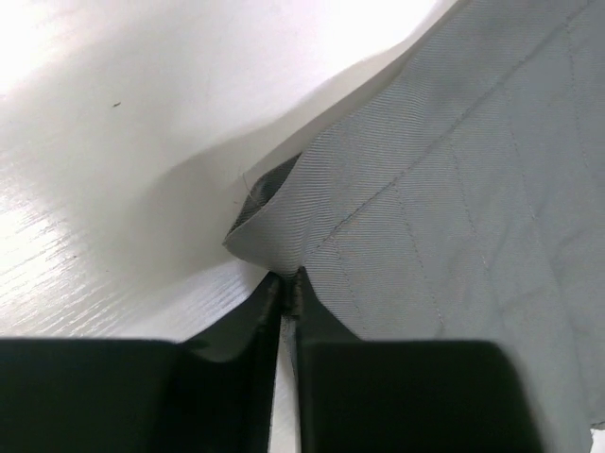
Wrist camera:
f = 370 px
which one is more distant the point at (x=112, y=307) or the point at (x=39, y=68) the point at (x=112, y=307)
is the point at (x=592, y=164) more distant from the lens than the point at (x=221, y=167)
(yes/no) yes
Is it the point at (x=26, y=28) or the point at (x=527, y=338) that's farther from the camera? the point at (x=527, y=338)
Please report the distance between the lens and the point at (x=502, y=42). 180 mm
